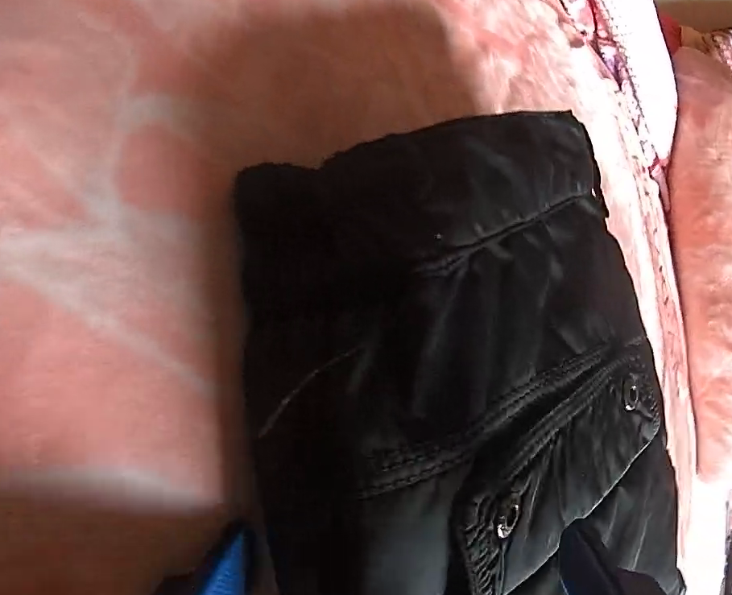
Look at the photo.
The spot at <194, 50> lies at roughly 0.118 metres from the camera.
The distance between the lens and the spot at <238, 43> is 0.130 metres.
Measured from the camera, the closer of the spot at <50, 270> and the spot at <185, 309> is the spot at <50, 270>.
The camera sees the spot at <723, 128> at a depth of 0.518 metres.
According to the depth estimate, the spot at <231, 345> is 0.112 metres from the camera.
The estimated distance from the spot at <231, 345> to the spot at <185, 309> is 0.014 metres.
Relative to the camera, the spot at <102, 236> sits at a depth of 0.093 metres.
